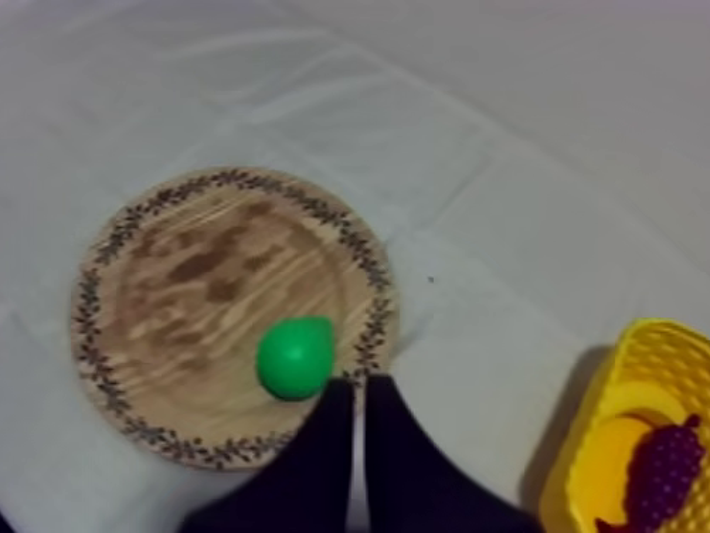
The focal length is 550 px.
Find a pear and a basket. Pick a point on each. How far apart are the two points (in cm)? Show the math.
Pear: at (296, 355), depth ≈ 41.1 cm
Basket: at (568, 475), depth ≈ 35.7 cm
Difference in the image plane ≈ 21.4 cm
Depth difference = 41.1 - 35.7 = 5.4 cm
Total distance = √(difference in the image plane² + depth difference²) = √(21.4² + 5.4²) = 22.1 cm
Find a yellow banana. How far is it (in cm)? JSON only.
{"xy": [642, 399], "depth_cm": 45.5}
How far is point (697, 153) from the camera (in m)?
0.536
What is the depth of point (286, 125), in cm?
59.7
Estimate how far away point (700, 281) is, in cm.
58.7
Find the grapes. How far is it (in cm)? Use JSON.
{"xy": [662, 469], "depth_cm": 42.2}
